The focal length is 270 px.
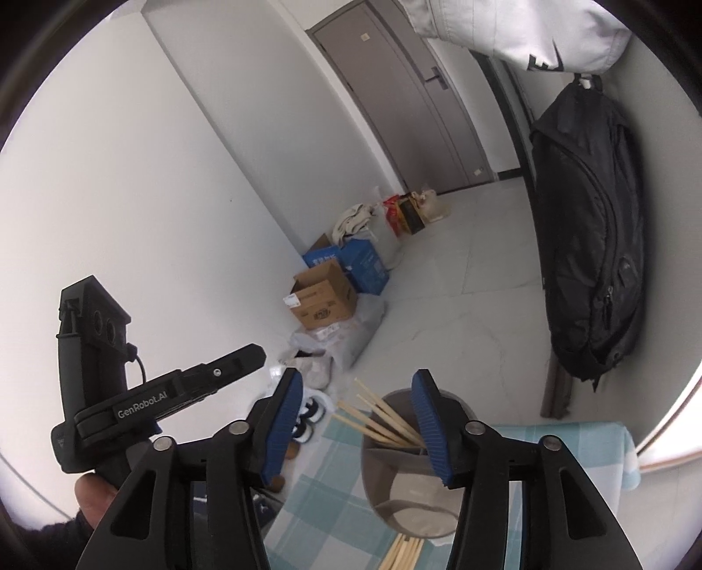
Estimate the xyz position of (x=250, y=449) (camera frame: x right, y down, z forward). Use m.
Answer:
(-0.034, 0.046, 0.072)

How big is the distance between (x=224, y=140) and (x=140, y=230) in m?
0.63

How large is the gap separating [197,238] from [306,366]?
72.7 centimetres

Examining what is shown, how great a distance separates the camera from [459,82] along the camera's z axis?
144.1 centimetres

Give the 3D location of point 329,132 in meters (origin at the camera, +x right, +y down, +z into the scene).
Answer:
(-0.218, -1.266, 1.692)

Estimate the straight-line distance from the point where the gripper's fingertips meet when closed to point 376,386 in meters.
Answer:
0.92

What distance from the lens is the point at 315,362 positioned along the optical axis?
1.18 metres

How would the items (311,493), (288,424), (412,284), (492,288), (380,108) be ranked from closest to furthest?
(288,424)
(311,493)
(492,288)
(412,284)
(380,108)

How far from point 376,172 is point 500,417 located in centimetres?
211.6

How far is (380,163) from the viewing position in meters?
2.21

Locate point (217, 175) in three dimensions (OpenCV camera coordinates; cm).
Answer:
(-64.4, -58.7, 101.0)

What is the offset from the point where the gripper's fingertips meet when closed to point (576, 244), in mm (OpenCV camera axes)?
(247, -105, 101)

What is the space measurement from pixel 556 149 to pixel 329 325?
1.12 meters

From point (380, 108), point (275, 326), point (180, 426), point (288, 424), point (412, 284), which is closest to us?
point (288, 424)

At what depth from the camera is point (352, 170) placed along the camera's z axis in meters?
1.87

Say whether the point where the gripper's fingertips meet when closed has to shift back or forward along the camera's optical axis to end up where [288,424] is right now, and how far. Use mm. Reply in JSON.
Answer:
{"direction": "back", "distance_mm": 36}

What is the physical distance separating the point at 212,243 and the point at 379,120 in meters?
1.83

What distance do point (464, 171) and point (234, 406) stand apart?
7.772 ft

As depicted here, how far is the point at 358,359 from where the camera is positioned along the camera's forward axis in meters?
1.16

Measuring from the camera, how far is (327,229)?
1.61m

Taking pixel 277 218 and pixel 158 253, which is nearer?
pixel 158 253

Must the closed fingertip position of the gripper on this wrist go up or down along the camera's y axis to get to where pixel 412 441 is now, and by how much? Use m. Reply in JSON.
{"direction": "down", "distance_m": 0.083}

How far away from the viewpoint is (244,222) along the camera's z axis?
112.5 centimetres

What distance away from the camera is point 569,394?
557mm

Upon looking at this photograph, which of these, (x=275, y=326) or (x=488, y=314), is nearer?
(x=488, y=314)

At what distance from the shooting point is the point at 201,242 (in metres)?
0.96
